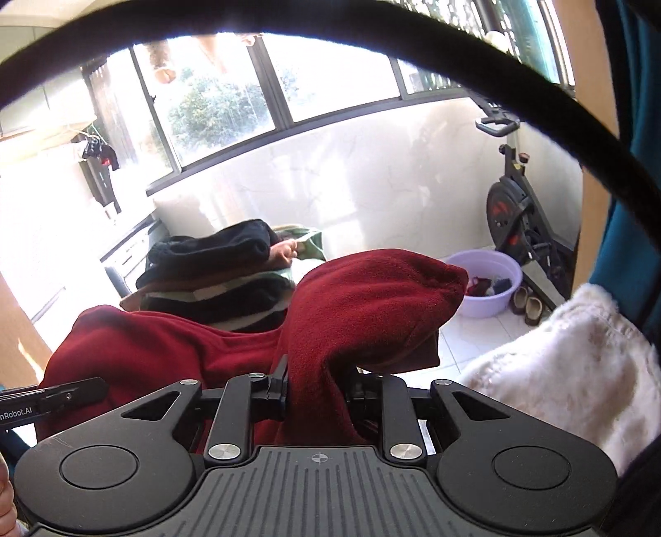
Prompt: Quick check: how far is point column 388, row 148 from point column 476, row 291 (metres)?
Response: 0.931

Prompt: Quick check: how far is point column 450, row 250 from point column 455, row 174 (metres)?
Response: 0.518

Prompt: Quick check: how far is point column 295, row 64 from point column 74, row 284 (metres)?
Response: 1.655

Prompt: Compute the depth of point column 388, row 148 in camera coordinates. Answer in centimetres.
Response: 157.9

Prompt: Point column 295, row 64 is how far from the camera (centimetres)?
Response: 146.5

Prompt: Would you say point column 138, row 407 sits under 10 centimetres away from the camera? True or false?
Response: True

